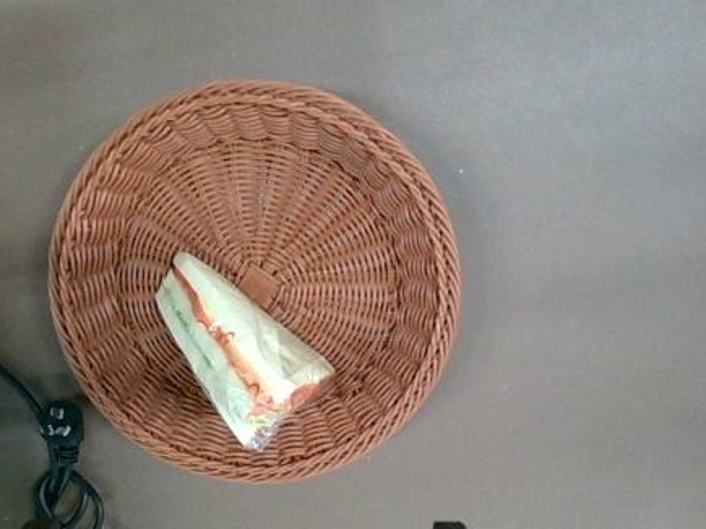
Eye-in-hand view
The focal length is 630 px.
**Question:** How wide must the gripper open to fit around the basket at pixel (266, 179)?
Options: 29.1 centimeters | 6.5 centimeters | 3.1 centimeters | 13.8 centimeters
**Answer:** 29.1 centimeters

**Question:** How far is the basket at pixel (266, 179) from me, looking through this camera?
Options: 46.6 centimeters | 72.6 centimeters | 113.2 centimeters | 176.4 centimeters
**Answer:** 46.6 centimeters

